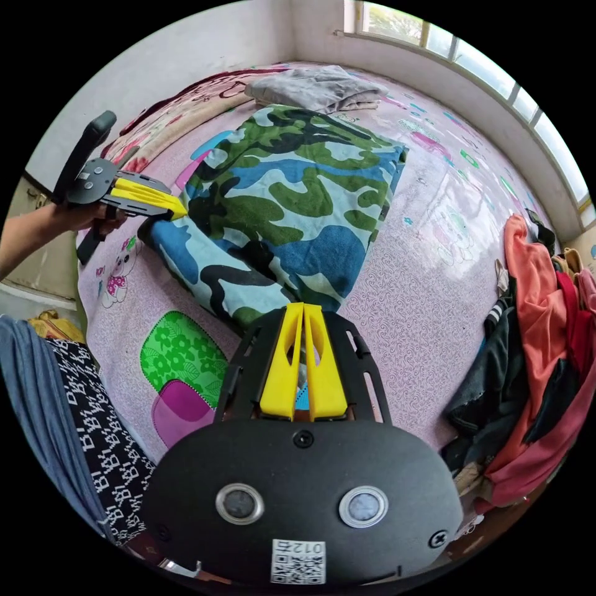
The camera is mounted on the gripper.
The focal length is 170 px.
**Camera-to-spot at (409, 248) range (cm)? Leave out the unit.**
26.0

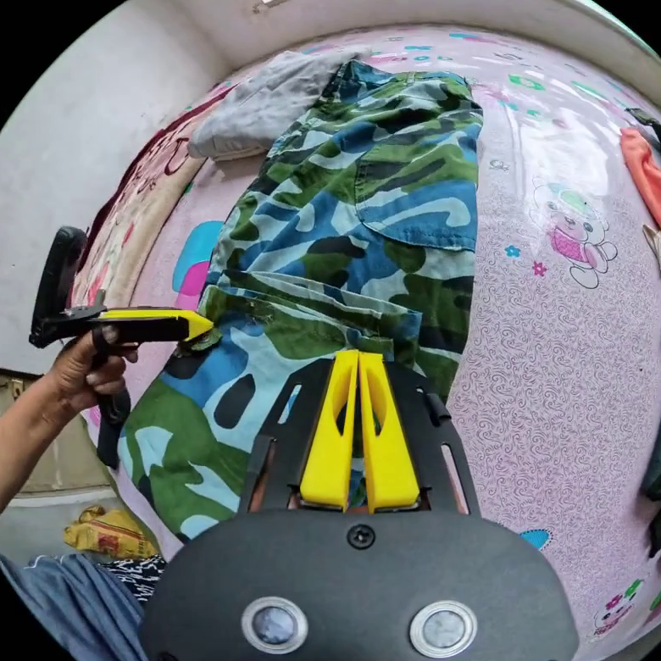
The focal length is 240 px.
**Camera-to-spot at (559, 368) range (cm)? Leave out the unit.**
17.0

